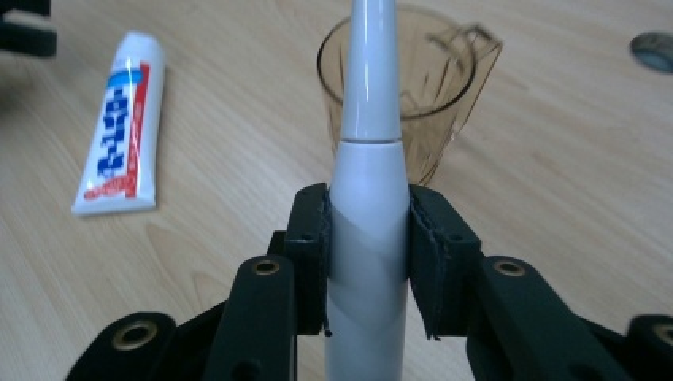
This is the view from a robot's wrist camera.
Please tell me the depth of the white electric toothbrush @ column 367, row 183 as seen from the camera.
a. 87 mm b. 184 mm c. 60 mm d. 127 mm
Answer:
a. 87 mm
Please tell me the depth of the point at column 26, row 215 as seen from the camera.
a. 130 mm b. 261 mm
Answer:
b. 261 mm
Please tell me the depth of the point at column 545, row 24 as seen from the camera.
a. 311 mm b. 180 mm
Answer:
a. 311 mm
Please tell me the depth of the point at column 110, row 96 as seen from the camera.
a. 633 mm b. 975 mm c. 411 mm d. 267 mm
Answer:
d. 267 mm
